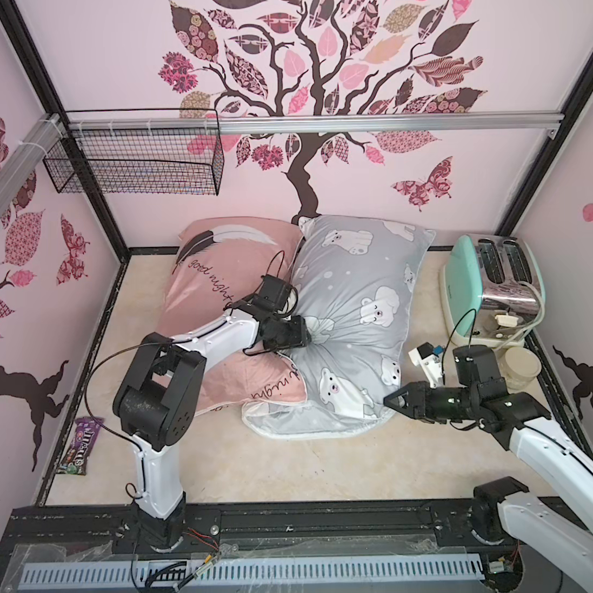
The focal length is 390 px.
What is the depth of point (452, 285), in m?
1.07
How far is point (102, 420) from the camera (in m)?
0.89
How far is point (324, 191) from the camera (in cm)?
114.1
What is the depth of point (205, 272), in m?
0.98
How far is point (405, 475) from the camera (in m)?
0.82
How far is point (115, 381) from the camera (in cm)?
96.3
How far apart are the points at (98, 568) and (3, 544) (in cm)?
19.8
